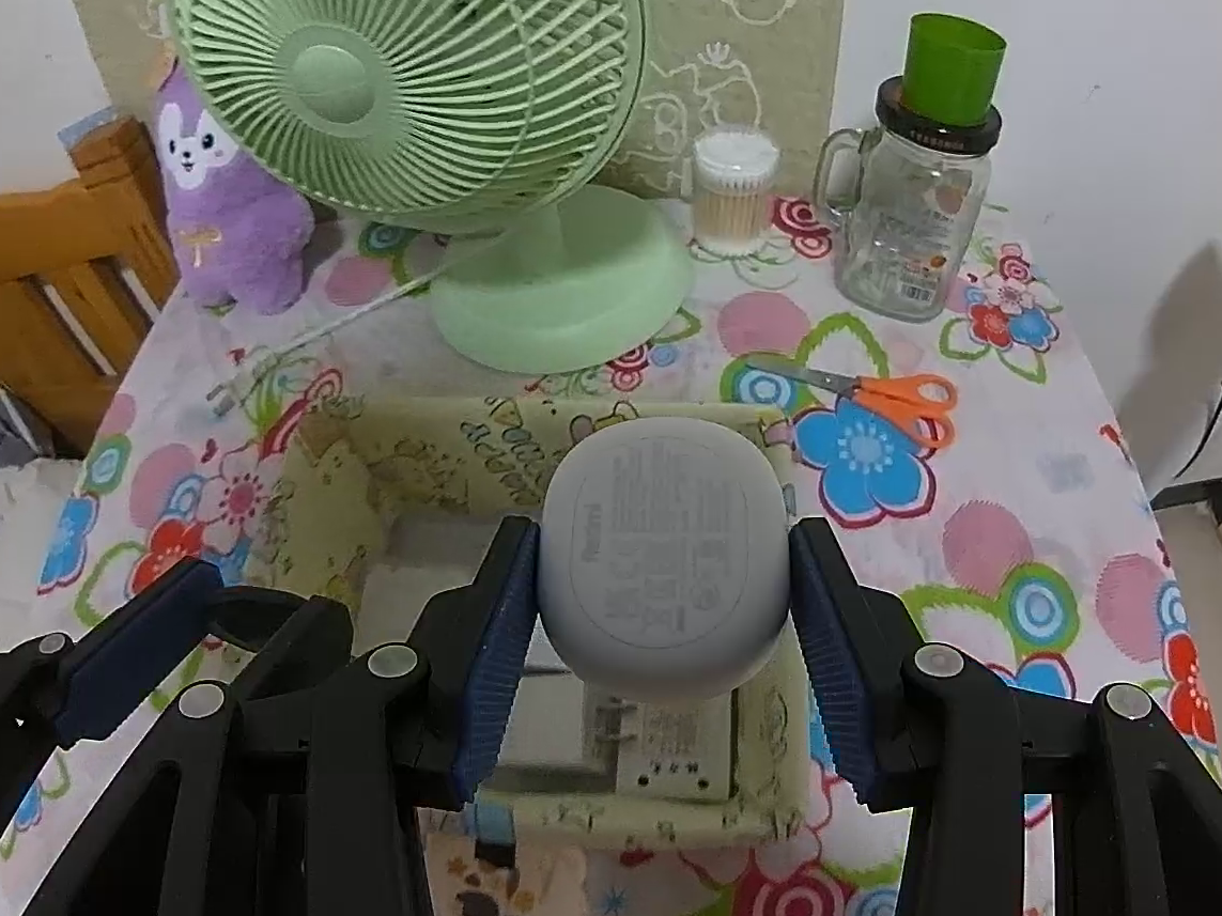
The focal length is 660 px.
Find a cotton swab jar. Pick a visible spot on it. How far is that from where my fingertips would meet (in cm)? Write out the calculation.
Where the fingertips would meet: at (669, 550), depth ~ 12.9 cm
Cotton swab jar: at (735, 188), depth ~ 40.5 cm
Forward = object depth - fingertip depth = 40.5 - 12.9 = 27.6 cm
Right of the fingertips ~ 4.4 cm
Down from the fingertips ~ -15.1 cm
Total distance = sqrt(forward**2 + right**2 + down**2) = sqrt(27.6**2 + 4.4**2 + (-15.1)**2) = 31.8 cm
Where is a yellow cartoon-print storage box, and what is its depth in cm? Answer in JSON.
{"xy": [318, 493], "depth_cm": 24.4}
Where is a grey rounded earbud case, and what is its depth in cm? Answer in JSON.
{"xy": [665, 557], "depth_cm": 10.7}
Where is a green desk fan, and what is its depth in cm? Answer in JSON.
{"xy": [414, 33], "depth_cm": 18.5}
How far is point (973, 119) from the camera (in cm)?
30.1
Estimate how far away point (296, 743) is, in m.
0.063
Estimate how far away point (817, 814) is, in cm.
22.5
